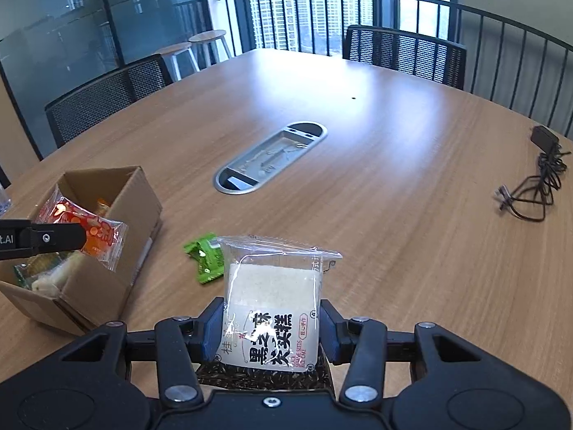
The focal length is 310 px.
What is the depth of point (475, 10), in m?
0.953
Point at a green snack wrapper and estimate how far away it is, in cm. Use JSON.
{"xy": [204, 250], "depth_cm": 35.7}
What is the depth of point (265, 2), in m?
1.788
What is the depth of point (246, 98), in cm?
72.4
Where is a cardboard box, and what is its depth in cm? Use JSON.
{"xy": [92, 298], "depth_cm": 27.2}
